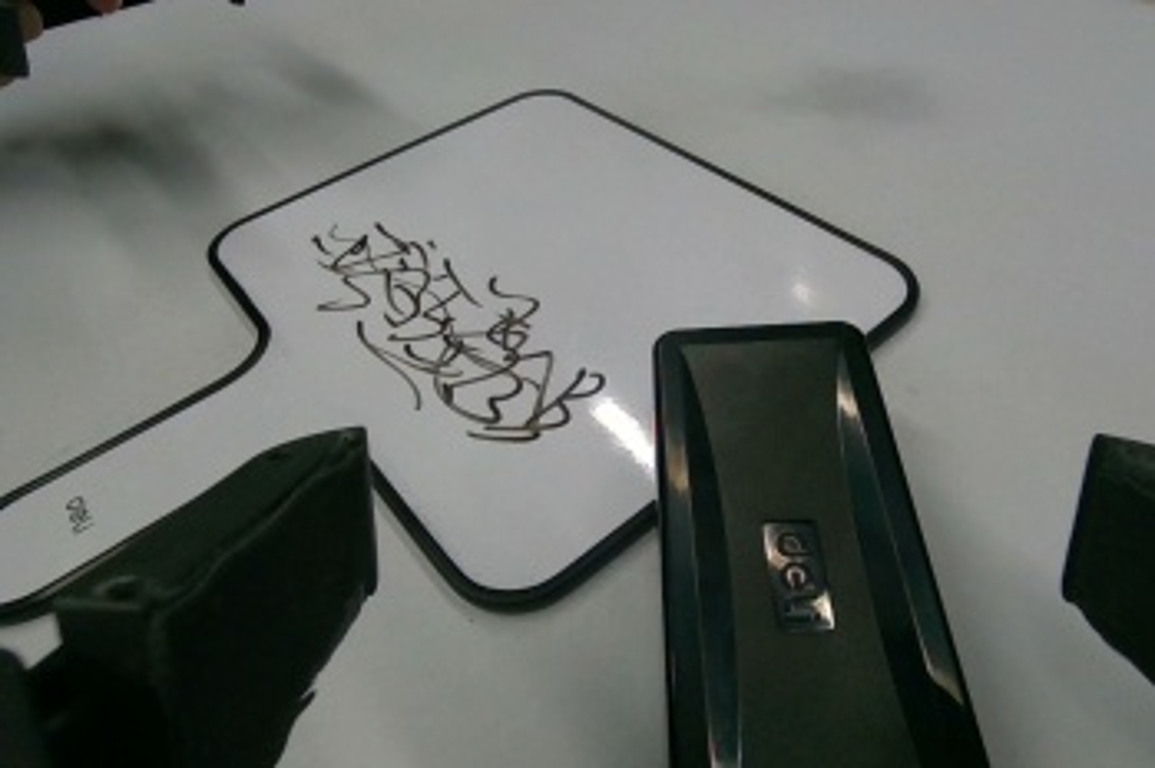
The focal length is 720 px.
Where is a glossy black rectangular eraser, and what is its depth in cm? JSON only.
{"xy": [819, 686], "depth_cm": 11.5}
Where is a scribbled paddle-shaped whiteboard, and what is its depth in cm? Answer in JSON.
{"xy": [461, 286], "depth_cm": 23.2}
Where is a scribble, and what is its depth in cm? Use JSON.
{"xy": [448, 336], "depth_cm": 21.7}
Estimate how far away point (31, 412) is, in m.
0.217
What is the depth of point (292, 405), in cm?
20.4
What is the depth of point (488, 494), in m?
0.178
